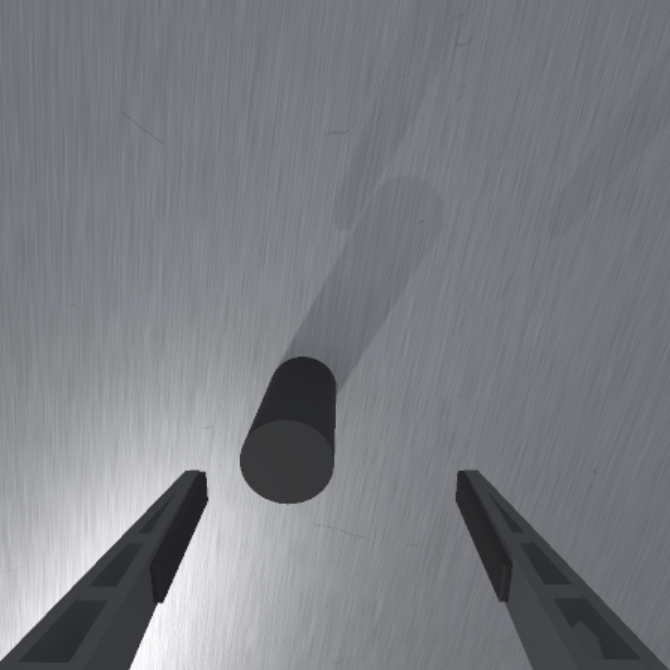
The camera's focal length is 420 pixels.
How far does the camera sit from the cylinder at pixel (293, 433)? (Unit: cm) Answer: The depth is 11.7 centimetres.
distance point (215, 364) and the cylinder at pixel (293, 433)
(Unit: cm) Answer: Somewhere around 6.5 centimetres.
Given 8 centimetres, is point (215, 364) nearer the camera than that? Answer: no
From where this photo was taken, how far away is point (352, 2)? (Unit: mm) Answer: Estimated at 132 millimetres.
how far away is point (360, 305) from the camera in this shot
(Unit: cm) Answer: It's roughly 16.0 centimetres from the lens.
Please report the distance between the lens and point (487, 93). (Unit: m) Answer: Close to 0.139 metres.
